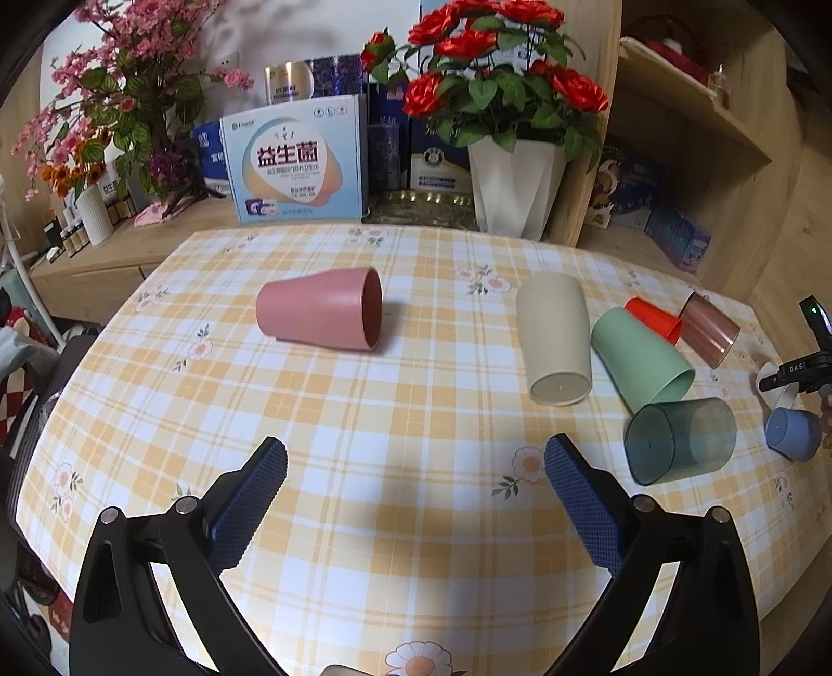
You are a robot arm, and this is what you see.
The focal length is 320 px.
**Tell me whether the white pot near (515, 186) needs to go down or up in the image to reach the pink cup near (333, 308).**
down

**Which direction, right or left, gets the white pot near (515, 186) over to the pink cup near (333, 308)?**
left

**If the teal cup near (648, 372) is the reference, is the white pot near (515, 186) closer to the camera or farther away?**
farther

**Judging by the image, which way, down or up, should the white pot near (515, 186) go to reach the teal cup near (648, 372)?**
down

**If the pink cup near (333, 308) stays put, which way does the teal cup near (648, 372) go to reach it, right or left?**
left

